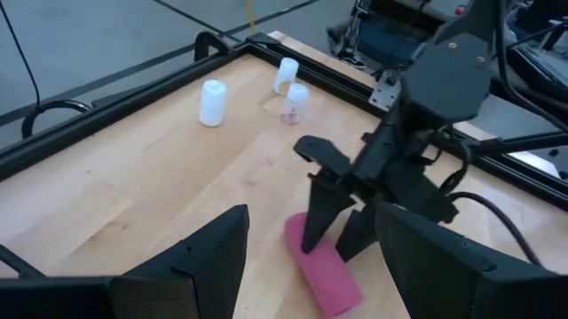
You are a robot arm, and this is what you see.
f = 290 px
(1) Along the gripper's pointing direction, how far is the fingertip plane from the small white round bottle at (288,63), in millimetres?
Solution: 440 mm
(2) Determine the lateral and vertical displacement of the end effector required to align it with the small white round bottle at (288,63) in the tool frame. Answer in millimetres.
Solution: 7 mm to the left and 47 mm up
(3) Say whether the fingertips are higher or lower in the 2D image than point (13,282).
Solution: higher
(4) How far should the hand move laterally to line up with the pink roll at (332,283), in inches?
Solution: 1.4 in to the right
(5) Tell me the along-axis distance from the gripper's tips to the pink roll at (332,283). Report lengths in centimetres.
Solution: 12.7 cm
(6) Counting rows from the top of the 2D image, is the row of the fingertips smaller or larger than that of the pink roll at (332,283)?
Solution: smaller
